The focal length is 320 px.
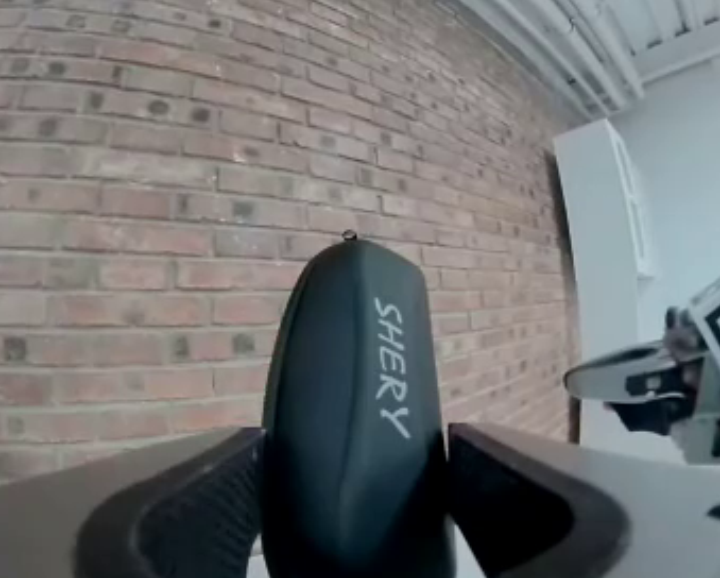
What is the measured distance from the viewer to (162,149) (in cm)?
46.7

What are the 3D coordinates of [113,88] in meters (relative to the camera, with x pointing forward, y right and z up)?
(0.414, -0.433, 0.348)

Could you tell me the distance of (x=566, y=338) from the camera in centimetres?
125.8

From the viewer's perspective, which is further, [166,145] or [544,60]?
[544,60]

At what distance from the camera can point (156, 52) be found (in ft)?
1.485

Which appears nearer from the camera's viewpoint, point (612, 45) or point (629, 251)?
point (629, 251)

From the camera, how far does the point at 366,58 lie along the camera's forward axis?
0.740 metres

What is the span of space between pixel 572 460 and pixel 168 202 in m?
0.581

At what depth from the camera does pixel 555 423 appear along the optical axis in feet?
3.857

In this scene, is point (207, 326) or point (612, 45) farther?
point (612, 45)

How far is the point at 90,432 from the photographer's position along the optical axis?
380mm

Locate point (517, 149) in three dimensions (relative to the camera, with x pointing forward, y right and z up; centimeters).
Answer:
(114.5, 63.5, 55.3)

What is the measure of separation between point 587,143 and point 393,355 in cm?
153.7

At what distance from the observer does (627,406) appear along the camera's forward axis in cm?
25.7

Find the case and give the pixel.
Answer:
[353,455]

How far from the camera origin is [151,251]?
0.456 metres

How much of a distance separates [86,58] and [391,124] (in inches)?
27.32

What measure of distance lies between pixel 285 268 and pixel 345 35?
2.159ft
